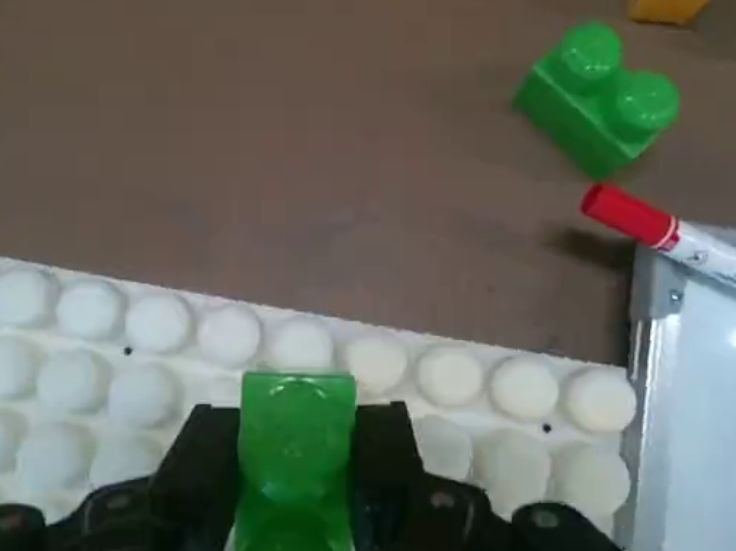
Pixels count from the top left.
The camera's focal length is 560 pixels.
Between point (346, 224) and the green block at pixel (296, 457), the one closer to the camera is the green block at pixel (296, 457).
